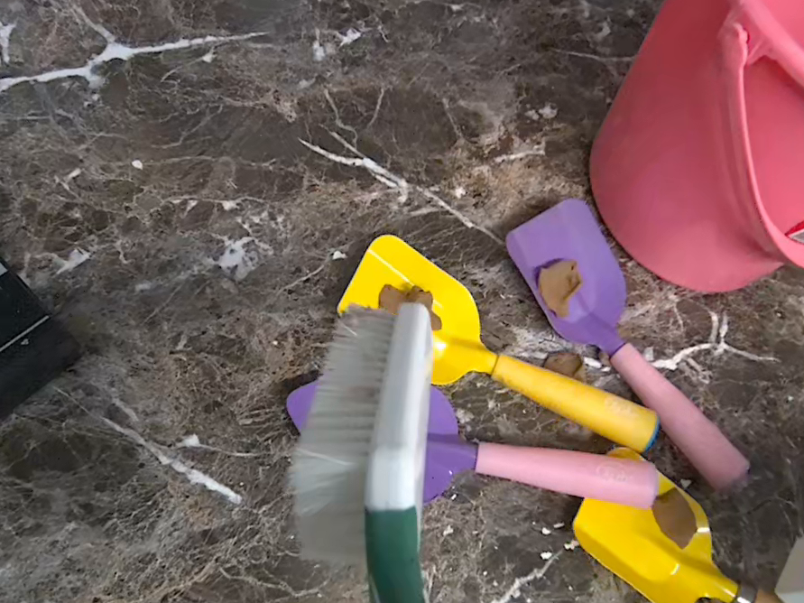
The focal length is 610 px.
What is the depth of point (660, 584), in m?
0.344
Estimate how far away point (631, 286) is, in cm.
43.2
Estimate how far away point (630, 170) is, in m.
0.391
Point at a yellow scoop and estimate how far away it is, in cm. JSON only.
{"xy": [392, 265], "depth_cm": 37.4}
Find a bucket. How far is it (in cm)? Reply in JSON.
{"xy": [753, 168], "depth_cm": 30.1}
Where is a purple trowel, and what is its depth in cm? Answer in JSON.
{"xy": [560, 236], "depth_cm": 40.7}
